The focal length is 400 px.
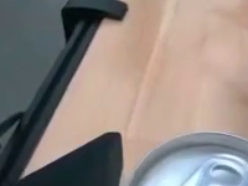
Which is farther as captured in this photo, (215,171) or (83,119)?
(83,119)

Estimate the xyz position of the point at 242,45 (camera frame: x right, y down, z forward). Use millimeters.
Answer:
(112, -45, 370)

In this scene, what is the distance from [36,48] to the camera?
5.458ft

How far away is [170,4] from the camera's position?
1.393ft

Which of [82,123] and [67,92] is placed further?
[67,92]

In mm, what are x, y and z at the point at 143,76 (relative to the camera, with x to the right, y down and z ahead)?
(17, -14, 340)

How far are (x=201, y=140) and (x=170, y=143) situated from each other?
10 mm

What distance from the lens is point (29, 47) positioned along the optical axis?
65.54 inches

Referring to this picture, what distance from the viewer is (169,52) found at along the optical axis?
36.3 cm

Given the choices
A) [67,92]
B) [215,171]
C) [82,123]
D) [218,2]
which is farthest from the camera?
[218,2]

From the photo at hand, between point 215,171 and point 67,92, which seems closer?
point 215,171

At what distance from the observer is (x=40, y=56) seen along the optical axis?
1.623 m

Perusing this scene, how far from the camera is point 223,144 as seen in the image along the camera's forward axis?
5.18 inches

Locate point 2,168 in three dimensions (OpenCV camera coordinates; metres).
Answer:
(-0.074, 0.047, 0.279)

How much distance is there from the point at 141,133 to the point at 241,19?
184 millimetres

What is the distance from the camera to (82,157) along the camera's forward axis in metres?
0.091

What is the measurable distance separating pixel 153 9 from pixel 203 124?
164 mm

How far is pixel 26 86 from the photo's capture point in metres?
1.504

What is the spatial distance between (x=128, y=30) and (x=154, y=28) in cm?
2.5

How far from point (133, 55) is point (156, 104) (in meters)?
0.064

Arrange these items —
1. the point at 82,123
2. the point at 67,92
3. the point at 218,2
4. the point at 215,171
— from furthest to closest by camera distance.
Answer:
the point at 218,2 > the point at 67,92 > the point at 82,123 > the point at 215,171

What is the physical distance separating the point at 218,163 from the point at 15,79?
146.3cm

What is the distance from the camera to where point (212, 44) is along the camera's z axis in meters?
0.372
